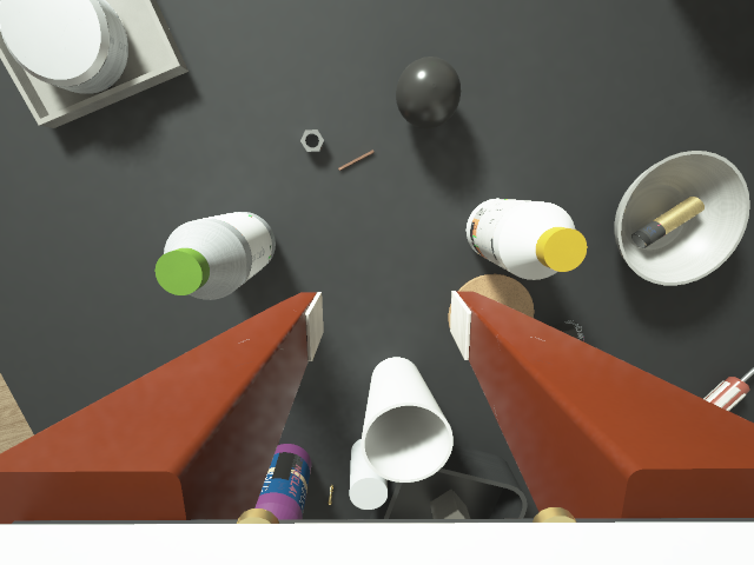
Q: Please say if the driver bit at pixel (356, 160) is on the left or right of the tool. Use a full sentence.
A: Measured against the claw, the driver bit at pixel (356, 160) lies left.
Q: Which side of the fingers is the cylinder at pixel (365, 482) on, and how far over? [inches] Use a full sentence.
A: Lining my fingers up with the cylinder at pixel (365, 482) takes a sideways move of 0.6 inches to the left.
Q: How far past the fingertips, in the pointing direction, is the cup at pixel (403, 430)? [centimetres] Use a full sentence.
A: The forward offset of the cup at pixel (403, 430) from the gripper's fingertips along the approach axis is 19.1 centimetres.
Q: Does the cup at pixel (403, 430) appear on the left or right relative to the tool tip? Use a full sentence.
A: In this image, the cup at pixel (403, 430) sits on the gripper's right.
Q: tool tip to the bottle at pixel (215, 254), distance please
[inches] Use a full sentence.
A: The distance from the fingertips to the bottle at pixel (215, 254) is 6.5 inches.
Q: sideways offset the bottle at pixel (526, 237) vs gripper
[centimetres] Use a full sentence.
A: The lateral shift required before the jaws line up with the bottle at pixel (526, 237) is 10.5 centimetres to the right.
